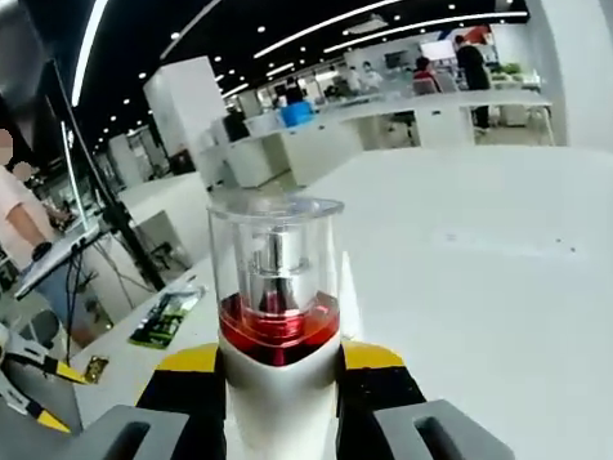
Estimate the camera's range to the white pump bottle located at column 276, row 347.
8.4 cm
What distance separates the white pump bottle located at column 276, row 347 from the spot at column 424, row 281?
32.5 cm
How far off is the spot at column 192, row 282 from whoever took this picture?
51.8 cm
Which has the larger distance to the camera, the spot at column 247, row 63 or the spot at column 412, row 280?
The spot at column 247, row 63
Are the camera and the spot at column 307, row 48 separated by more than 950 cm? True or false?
False
